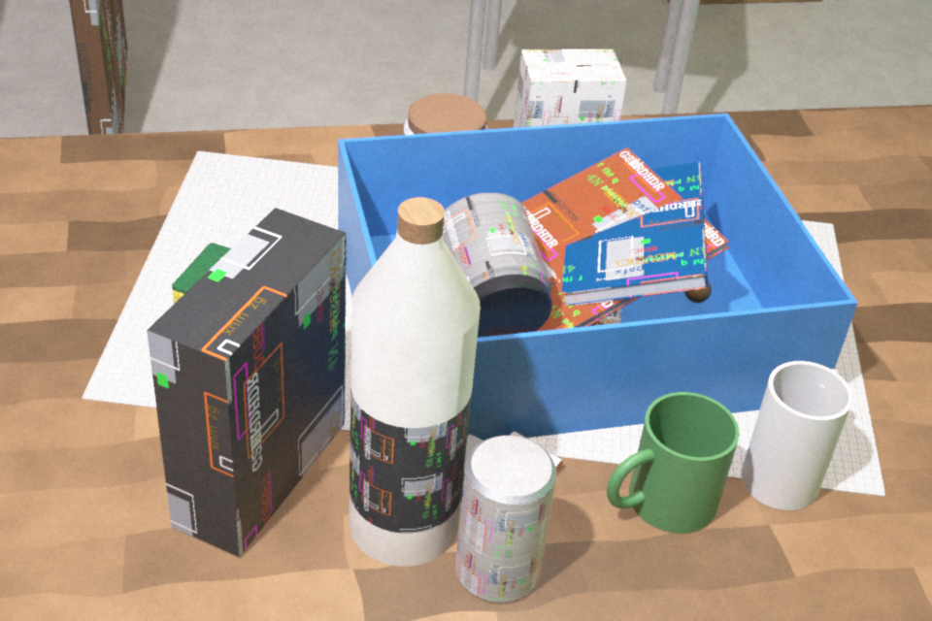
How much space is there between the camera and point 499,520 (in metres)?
0.92

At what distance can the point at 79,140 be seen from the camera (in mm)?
1409

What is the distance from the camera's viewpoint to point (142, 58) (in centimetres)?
279.3

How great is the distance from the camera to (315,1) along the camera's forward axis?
9.984ft

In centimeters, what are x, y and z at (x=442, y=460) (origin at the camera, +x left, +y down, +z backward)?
(1.7, 10.9, -93.4)

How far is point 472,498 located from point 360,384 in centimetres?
11.6

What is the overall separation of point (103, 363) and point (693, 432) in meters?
0.52

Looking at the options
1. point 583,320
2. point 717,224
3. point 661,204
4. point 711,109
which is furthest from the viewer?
point 711,109

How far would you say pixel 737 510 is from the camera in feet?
3.50

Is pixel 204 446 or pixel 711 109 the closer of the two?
pixel 204 446

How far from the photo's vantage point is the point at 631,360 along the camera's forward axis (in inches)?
42.42

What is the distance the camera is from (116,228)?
1.30m

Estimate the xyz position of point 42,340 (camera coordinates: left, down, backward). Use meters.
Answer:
(0.384, 0.027, -1.166)

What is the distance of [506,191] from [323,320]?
0.38 metres

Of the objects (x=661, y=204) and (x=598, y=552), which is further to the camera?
(x=661, y=204)

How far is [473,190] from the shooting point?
51.10 inches

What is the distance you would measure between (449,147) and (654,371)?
32.0 cm

